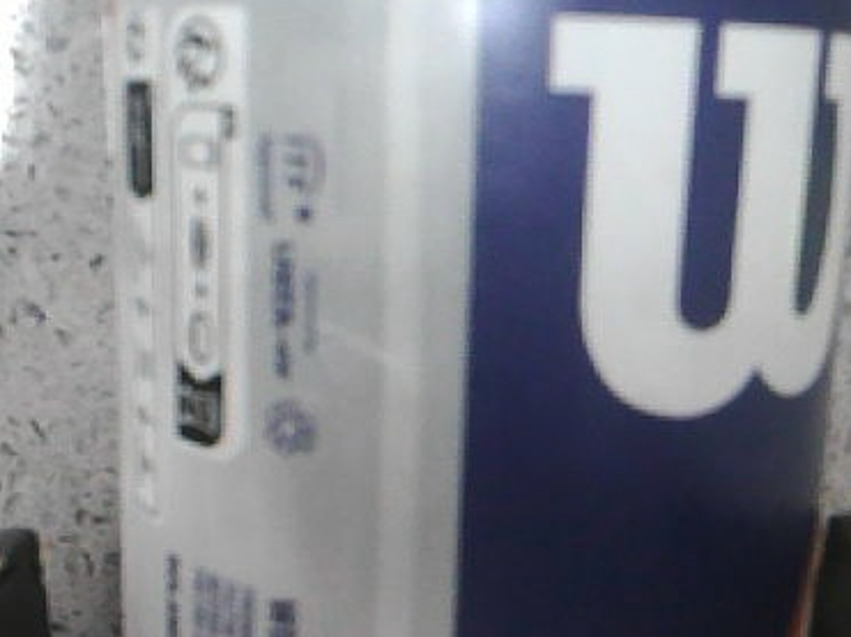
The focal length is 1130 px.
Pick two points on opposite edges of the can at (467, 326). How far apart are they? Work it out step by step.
True size ≈ 5.9 cm
Edges: (120, 326), (833, 326)
Size in pixels = 833 - 120 = 713 px
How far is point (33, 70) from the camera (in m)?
0.146
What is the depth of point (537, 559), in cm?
8.4
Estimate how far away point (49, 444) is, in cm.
15.5
